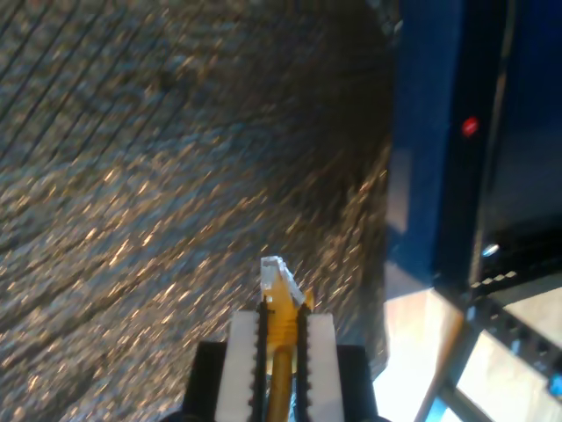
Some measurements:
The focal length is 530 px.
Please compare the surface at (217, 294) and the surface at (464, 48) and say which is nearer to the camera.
The surface at (217, 294)
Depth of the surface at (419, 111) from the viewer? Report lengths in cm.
About 40.6 centimetres
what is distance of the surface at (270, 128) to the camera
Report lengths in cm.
About 31.0 centimetres
